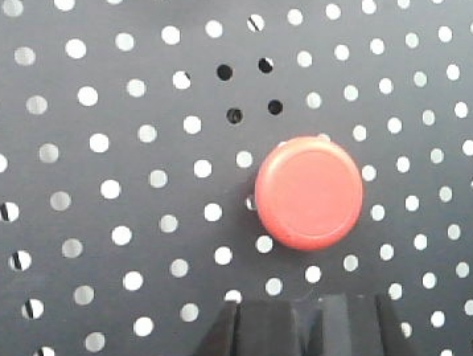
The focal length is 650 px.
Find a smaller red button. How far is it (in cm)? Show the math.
Position in the image: (309, 196)
Edges: (268, 153), (347, 232)
Size in pixels = √((347 − 268)² + (232 − 153)²) = 112 px
Real size ≈ 3.9 cm
Distance = focal length × real size ÷ size in pixels = 650 × 3.9 ÷ 112 = 22.6 cm
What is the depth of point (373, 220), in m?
0.249
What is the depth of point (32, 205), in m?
0.207
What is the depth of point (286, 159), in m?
0.217
